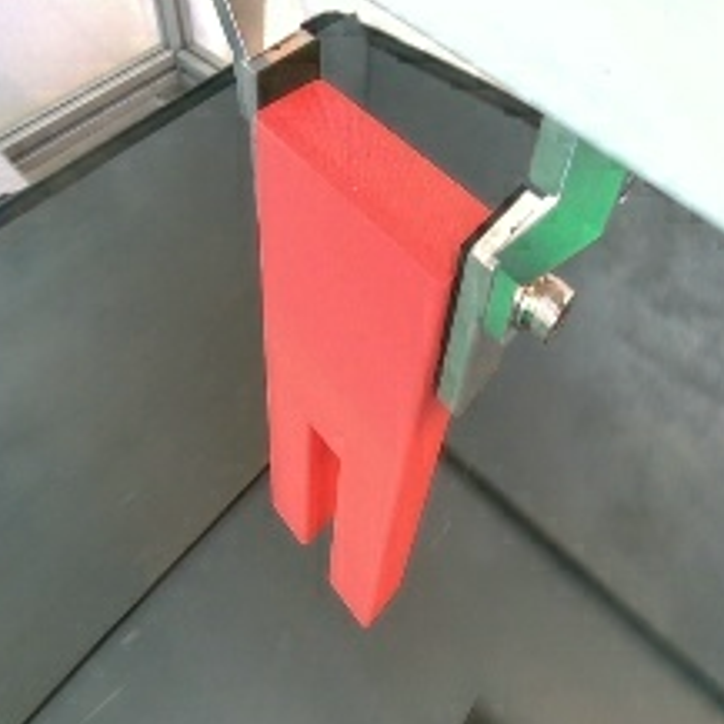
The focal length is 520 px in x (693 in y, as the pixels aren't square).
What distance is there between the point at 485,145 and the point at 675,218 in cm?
14.6

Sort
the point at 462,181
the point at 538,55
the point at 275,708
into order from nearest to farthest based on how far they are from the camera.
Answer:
the point at 538,55, the point at 275,708, the point at 462,181

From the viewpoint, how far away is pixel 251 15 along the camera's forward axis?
0.442 feet

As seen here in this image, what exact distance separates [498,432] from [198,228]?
260 millimetres

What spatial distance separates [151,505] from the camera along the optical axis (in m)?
0.368

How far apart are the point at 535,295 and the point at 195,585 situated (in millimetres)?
339

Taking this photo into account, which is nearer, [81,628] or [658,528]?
[81,628]

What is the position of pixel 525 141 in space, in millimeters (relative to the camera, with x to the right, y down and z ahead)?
(128, -130, 422)

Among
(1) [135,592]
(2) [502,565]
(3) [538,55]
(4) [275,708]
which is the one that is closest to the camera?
(3) [538,55]

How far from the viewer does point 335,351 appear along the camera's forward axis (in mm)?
154

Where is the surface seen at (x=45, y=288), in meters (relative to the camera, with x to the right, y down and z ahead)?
(-0.210, -0.037, 0.334)

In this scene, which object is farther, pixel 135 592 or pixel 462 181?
pixel 462 181

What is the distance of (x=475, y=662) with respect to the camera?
355 mm

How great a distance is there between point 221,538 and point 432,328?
1.050 feet

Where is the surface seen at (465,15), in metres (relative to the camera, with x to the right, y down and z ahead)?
(0.015, -0.038, 0.079)

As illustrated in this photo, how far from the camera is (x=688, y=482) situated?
357mm

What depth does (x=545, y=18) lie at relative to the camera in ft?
0.234

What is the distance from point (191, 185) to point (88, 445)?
16.2cm

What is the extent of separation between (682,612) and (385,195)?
345 mm

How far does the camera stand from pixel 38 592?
32.5 cm

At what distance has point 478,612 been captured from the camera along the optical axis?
14.67 inches

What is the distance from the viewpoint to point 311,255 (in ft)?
0.467

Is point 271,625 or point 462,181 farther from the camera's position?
point 462,181
